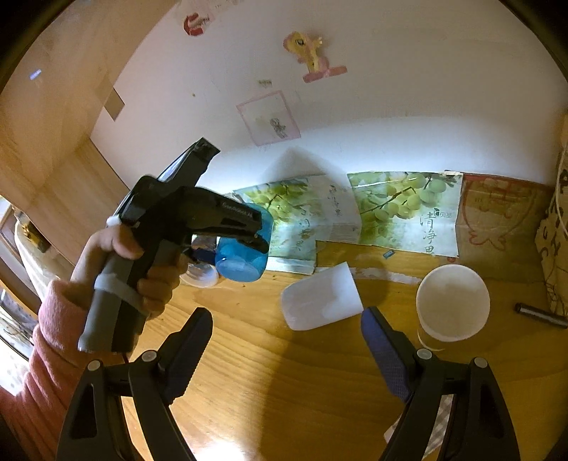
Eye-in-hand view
Operator: What is the distance between the camera and the point at (298, 401)?
Robot: about 8.4 inches
Operator: What is the distance between the camera and the point at (377, 173)?
Robot: about 9.8 inches
Operator: What is the distance between the camera and the point at (265, 410)?
Robot: about 8.6 inches
Operator: What is the distance between the camera and the point at (286, 273)?
Robot: about 13.6 inches
